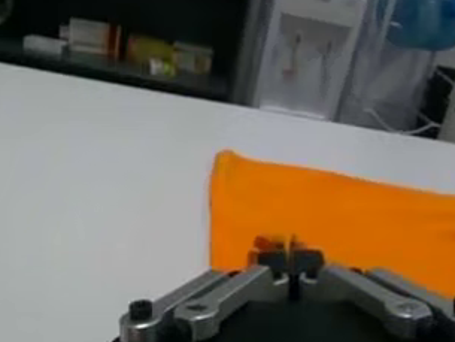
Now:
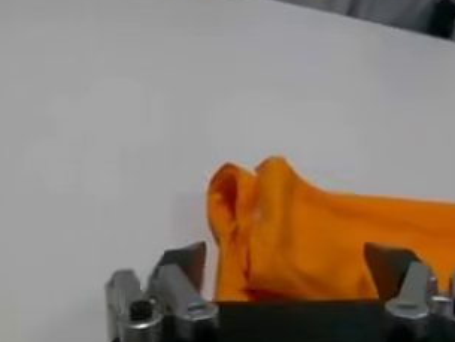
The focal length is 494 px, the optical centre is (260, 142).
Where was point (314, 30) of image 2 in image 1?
[307, 145]
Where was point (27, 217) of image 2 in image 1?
out of view
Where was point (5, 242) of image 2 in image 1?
out of view
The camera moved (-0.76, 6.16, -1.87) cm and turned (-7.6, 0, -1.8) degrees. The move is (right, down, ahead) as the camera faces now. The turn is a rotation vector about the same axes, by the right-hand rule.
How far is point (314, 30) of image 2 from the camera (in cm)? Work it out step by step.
Same point in image 1: (307, 145)
Lens distortion: small
Corrected for the turn = (307, 145) rotated by (7.6, 0, 1.8) degrees = (308, 81)
Parallax in y = 81 - 30 = 51 px
Pixels from centre = 81 - 142 = -61 px
Depth = (focal length * move down - pixels from centre * move ahead) / parallax = (494 * 6.16 - (-61) * (-1.87)) / 51 = (3043.04 - 114.07) / 51 = 2928.97 / 51 = 57.4 cm
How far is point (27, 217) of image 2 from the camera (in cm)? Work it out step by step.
Same point in image 1: out of view, so can't triangulate
Depth ~ 23.4 cm
